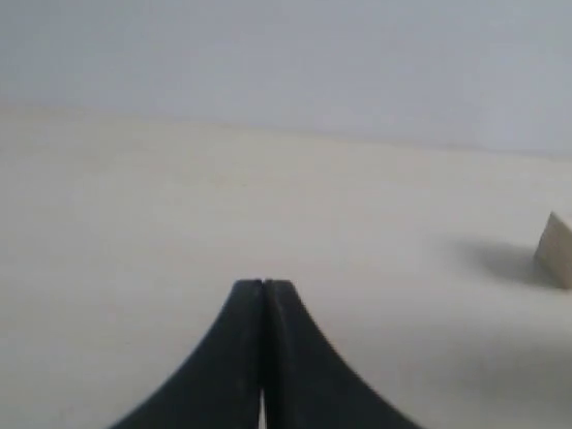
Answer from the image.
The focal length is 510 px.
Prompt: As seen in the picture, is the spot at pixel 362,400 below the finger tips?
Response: Yes

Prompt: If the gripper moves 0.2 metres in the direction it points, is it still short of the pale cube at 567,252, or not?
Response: Yes

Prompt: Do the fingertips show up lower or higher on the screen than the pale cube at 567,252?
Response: Lower

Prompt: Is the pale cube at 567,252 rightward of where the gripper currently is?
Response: Yes

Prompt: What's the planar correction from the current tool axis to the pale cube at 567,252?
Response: 0.269 metres right; 0.147 metres down

